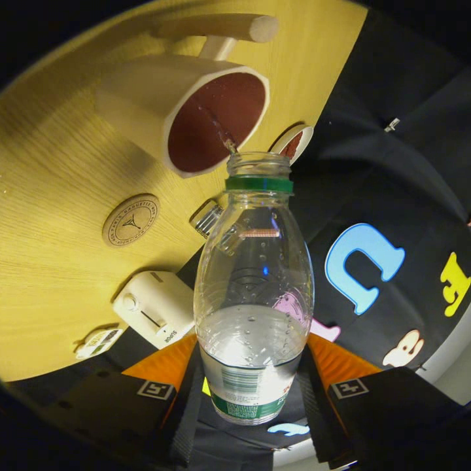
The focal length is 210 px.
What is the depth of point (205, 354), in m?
0.099
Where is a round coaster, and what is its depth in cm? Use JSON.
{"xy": [131, 221], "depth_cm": 26.3}
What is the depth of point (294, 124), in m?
0.487
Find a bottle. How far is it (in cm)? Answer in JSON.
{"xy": [254, 275], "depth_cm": 8.9}
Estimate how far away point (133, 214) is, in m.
0.259
